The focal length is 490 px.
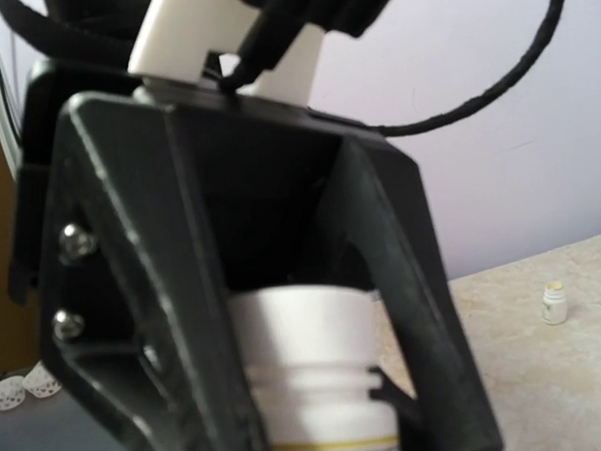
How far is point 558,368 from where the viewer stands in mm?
500

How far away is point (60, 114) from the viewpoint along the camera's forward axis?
0.085 meters

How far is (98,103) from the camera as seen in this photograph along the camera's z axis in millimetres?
85

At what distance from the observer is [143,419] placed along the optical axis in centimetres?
8.2

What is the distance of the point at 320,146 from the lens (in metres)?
0.123

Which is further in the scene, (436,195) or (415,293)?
(436,195)

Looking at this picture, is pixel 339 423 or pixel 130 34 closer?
pixel 339 423

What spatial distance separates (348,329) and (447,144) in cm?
73.7

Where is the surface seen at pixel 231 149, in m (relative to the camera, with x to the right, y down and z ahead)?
(-0.016, -0.017, 0.110)

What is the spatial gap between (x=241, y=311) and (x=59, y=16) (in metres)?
0.131

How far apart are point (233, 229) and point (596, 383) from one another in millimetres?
492

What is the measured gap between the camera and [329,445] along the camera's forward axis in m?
0.070

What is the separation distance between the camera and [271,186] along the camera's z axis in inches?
4.79

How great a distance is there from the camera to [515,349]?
55.7 centimetres

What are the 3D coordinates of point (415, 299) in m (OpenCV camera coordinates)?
(0.024, 0.015, 0.101)

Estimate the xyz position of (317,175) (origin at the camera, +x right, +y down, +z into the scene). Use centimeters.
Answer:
(0.4, -1.3, 12.8)

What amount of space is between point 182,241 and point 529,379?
0.527 metres

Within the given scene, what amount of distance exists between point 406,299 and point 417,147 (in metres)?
0.696

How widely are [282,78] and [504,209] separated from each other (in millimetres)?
755

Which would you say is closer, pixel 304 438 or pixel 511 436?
pixel 304 438

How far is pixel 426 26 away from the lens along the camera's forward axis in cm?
71.7

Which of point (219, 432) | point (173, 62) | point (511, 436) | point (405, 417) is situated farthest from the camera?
point (511, 436)

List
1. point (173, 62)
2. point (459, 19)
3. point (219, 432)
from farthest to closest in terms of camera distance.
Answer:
point (459, 19) → point (173, 62) → point (219, 432)
